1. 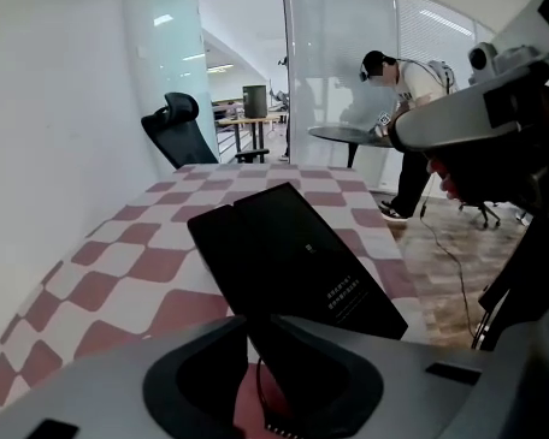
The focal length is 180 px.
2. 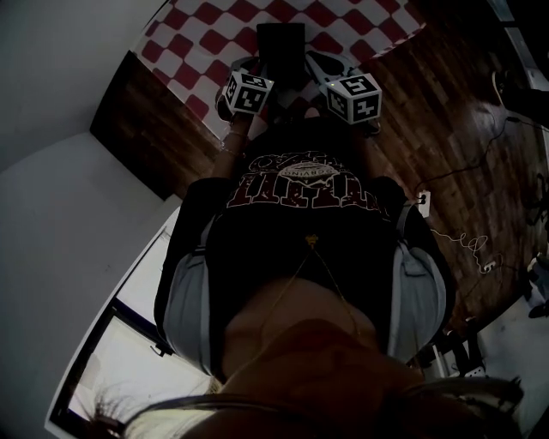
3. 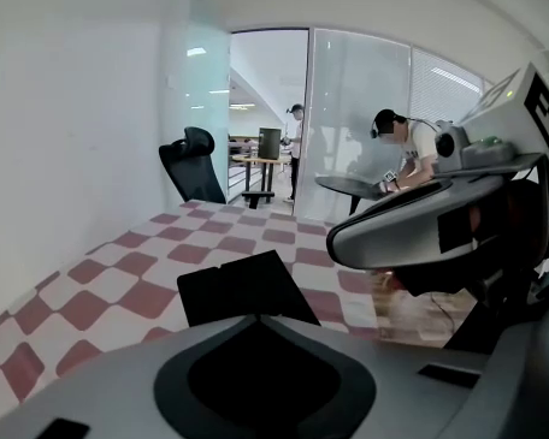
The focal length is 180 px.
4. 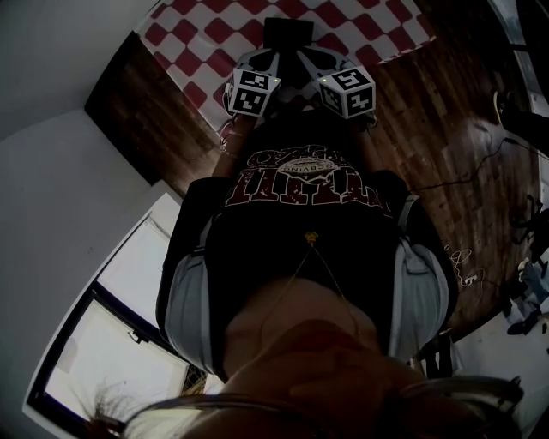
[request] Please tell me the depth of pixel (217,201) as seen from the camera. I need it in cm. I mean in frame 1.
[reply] It's roughly 38.5 centimeters from the lens.
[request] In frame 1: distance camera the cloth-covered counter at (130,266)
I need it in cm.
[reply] I'd say 22.4 centimeters.
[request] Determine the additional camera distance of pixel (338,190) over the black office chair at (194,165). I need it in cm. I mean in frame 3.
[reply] by 30.2 centimeters
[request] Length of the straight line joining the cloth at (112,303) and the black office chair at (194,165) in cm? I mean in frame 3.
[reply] About 98.1 centimeters, straight-line.
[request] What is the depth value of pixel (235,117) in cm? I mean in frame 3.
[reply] Looks like 374.9 centimeters.
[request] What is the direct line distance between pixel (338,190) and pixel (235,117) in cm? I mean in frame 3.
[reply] I'd say 345.7 centimeters.
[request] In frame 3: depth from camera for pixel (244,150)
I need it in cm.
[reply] Its depth is about 342.5 centimeters.
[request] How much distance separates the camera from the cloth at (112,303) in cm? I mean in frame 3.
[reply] Close to 20.4 centimeters.
